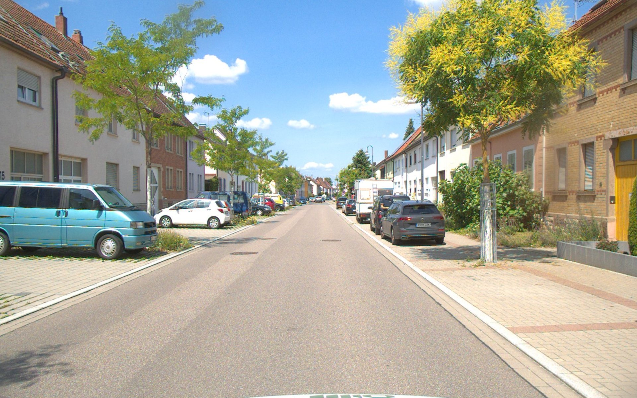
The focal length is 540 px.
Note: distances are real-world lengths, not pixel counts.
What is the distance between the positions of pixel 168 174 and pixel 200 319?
37.8 metres

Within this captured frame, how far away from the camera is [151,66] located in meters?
14.8

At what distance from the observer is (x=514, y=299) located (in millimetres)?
8263

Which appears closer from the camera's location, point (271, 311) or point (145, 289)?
point (271, 311)

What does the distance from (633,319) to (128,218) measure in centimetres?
1129

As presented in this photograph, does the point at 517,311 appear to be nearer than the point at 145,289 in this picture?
Yes

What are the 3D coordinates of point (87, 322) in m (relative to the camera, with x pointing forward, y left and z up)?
(6.66, 2.94, -1.51)

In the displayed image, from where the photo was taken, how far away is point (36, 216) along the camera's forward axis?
44.8 ft

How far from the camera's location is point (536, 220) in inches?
874

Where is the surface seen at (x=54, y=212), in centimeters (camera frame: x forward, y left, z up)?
(1368, 688, -39)

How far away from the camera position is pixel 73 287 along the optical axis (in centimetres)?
940

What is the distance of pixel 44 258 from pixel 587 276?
12.6 metres

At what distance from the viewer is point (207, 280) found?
33.6ft

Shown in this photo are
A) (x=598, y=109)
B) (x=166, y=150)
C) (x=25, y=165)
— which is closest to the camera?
(x=598, y=109)

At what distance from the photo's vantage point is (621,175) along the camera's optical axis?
1619 centimetres

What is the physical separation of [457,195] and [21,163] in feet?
58.9

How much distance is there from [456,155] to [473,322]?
31.1 meters

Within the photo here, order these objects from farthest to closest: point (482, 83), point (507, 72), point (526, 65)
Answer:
point (507, 72)
point (482, 83)
point (526, 65)

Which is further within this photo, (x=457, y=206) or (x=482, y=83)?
(x=457, y=206)

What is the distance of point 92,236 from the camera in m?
13.6

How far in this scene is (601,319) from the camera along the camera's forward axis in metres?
6.79

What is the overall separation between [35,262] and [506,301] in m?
10.3

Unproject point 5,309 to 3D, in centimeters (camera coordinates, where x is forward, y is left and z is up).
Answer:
(752, 447, -152)
